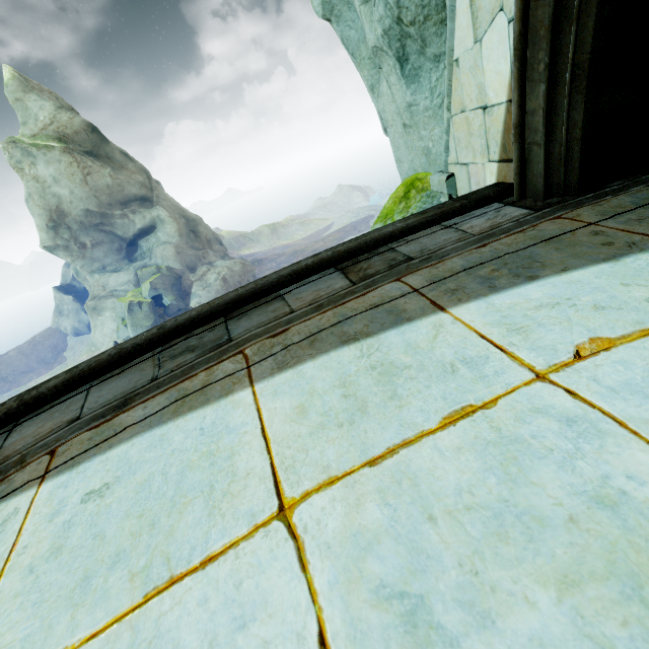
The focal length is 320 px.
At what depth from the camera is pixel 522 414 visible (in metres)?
0.88

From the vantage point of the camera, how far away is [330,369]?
1.37 m

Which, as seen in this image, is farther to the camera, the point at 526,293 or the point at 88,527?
the point at 526,293

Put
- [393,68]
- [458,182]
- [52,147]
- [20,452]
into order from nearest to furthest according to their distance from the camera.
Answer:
[20,452]
[458,182]
[393,68]
[52,147]

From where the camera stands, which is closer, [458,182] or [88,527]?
[88,527]

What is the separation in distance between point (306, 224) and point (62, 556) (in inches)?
2962

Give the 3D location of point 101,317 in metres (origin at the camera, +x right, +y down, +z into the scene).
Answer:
(-23.09, -0.68, 33.66)

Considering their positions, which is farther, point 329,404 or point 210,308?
point 210,308

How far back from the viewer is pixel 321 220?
73312 mm

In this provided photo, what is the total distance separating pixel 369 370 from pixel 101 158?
150 ft

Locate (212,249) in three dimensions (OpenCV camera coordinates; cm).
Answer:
(-1354, -901, 3922)

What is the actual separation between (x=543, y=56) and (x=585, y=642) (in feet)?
8.24

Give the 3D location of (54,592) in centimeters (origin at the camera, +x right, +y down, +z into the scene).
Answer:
(-75, 75, 90)

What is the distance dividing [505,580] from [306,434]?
0.64 m

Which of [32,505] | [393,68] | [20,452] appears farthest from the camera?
[393,68]

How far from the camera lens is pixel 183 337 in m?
2.34

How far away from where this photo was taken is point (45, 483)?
1.37m

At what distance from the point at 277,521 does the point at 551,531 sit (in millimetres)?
622

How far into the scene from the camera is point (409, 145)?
4.83 m

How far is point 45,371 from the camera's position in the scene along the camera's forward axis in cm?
4775

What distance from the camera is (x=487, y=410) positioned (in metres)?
0.93

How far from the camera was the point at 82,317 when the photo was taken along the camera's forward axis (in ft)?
159

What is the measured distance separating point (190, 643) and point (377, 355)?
0.99 metres
